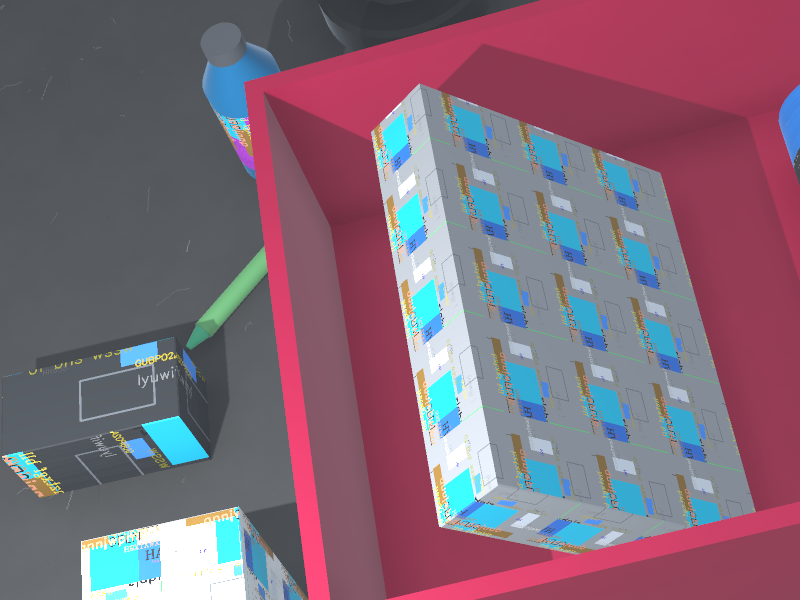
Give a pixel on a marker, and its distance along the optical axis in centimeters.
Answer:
(229, 300), 131.1 centimeters

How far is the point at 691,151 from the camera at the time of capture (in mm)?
1294

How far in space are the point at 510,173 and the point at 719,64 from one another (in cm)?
19.9

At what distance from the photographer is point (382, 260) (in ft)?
4.297

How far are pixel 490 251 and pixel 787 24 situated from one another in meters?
0.292

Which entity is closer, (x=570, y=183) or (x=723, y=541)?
(x=723, y=541)

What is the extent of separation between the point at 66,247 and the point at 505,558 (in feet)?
1.462

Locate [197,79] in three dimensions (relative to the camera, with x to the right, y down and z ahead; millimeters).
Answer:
(-162, -177, 1447)

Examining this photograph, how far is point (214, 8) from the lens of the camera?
1.483m

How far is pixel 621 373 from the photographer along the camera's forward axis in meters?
1.098

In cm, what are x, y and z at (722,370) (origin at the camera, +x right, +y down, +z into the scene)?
(21.4, 4.7, 119.8)

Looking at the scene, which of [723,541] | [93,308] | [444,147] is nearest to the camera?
[723,541]

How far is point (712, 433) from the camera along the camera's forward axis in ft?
3.680

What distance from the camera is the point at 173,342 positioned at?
123.8 centimetres

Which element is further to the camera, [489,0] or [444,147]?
[489,0]

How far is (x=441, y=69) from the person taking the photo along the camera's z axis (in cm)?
120.6

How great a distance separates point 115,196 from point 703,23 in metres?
0.480

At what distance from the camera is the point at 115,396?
48.31 inches
